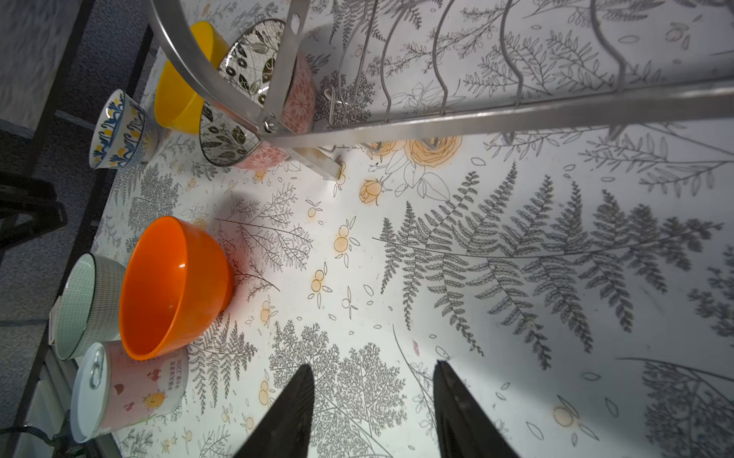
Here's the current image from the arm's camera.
Is distance camera to pixel (280, 29) smaller than 45 cm?
1. Yes
2. No
1. Yes
What's the camera's distance to pixel (279, 133)?
1. 16.1 cm
2. 81.1 cm
3. 27.5 cm
4. 47.3 cm
1. 16.1 cm
What is the distance between the camera and pixel (590, 62)?
1. 26.3 cm
2. 3.9 cm
3. 7.4 cm
4. 14.0 cm
4. 14.0 cm
Pixel (89, 98) or pixel (493, 37): which one is nearer the camera?
1. pixel (89, 98)
2. pixel (493, 37)
2. pixel (493, 37)
Camera distance of pixel (277, 363)?
1. 20.7 cm
2. 64.7 cm
3. 36.6 cm
1. 20.7 cm
What's the depth to pixel (340, 270)?
1. 8.2 cm
2. 12.6 cm
3. 19.4 cm
3. 19.4 cm
